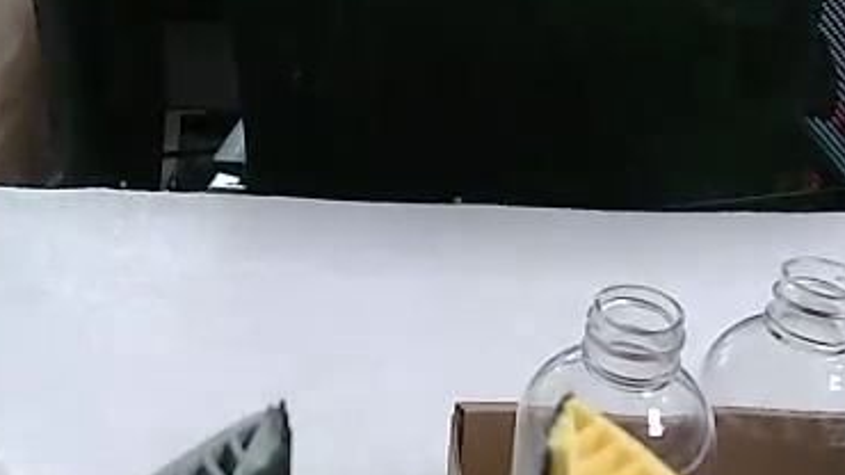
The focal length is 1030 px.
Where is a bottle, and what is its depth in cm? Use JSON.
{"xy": [793, 357], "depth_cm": 29.7}
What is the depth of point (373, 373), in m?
0.453
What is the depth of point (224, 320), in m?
0.485
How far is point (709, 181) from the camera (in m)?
0.761
